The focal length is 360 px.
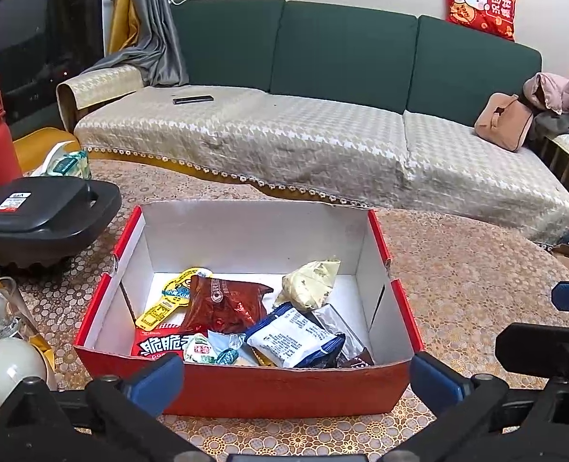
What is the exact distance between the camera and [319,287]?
15.75 inches

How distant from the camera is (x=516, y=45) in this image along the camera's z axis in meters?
1.234

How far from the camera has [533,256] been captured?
1.796ft

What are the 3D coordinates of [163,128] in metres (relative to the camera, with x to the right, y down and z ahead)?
(-0.423, -0.366, 1.173)

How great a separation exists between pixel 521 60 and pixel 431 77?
47.1 cm

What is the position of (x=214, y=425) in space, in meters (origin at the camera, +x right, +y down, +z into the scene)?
(-0.067, 0.179, 0.293)

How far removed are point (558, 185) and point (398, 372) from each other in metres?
1.182

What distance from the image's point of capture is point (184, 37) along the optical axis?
1.563 metres

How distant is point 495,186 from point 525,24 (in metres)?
1.049

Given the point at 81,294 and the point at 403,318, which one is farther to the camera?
the point at 81,294

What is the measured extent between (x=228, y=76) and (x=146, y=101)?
0.424 metres

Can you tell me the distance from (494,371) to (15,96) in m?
2.103

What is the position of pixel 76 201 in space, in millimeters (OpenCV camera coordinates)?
(-288, -48, 436)

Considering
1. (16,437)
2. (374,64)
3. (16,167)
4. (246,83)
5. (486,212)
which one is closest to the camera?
(16,437)

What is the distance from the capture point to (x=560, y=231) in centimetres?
94.9

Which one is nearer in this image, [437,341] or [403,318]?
[403,318]

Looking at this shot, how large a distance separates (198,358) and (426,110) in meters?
1.506

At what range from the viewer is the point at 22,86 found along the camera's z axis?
4.489 feet

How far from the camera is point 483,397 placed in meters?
0.077

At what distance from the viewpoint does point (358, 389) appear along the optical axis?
0.857 feet

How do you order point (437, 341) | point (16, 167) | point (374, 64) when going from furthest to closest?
1. point (374, 64)
2. point (16, 167)
3. point (437, 341)

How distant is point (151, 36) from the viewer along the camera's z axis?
150.1 centimetres

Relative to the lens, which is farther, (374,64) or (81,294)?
(374,64)
